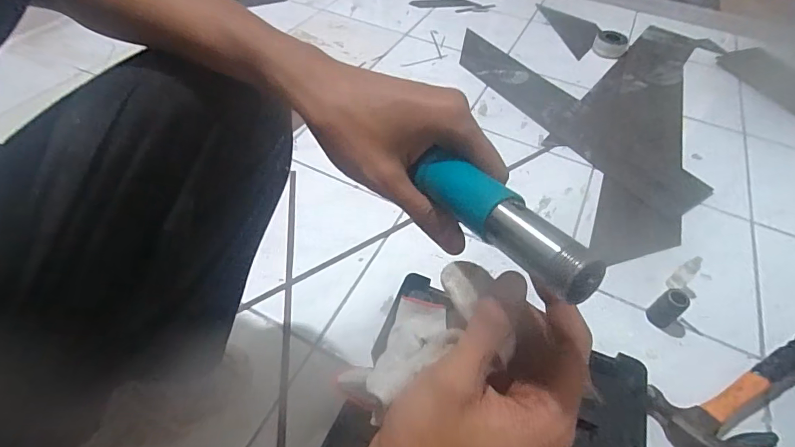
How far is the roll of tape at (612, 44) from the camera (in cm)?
122.5
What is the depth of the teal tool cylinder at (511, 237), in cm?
22.0
